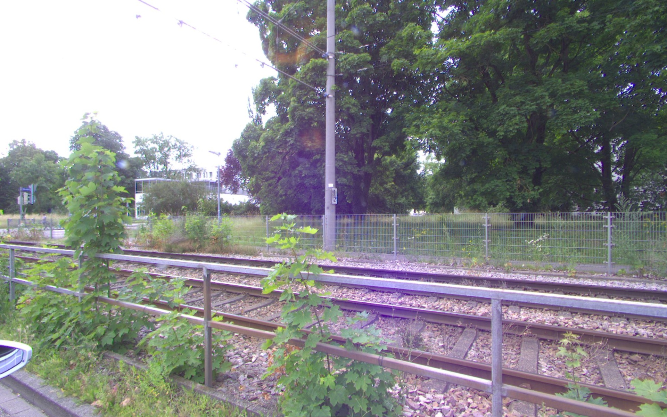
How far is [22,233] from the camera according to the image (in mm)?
22998

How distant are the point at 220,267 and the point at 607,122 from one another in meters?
16.1

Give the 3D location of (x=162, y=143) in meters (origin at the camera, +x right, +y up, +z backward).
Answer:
(-37.21, 14.87, -73.81)

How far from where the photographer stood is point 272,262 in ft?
33.2

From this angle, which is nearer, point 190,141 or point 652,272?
point 652,272

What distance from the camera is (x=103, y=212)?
3.60 m

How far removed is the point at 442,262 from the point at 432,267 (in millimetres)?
556

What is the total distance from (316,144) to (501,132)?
23.9 ft

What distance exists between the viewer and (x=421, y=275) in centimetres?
778

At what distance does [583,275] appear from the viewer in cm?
784

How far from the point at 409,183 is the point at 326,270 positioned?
40640 mm

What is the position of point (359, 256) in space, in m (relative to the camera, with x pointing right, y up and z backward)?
(0.82, -1.29, -10.90)

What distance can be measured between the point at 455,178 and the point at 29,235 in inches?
1013

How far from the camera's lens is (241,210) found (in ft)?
109

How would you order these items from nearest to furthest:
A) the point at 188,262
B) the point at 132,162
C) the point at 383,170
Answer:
the point at 188,262 < the point at 383,170 < the point at 132,162

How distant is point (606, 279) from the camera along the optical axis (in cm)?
738

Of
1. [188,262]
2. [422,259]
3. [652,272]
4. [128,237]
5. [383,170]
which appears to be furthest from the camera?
[383,170]

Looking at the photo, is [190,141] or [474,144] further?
[190,141]

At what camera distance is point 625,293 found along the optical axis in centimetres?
595

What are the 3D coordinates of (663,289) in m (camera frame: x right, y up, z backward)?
(6.27, -1.37, -6.49)

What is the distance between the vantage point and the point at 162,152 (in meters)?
73.8

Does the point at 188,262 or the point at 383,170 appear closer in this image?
the point at 188,262

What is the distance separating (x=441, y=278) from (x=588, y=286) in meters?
2.89
